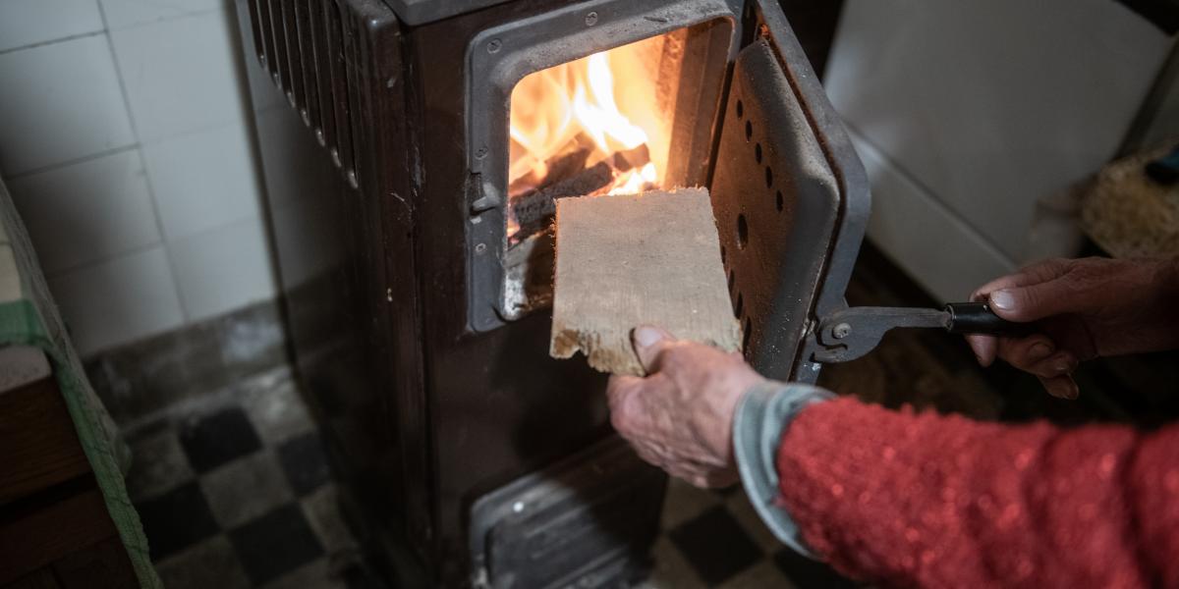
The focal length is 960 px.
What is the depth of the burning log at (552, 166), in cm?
111.2
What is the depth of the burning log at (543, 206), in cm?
108.4
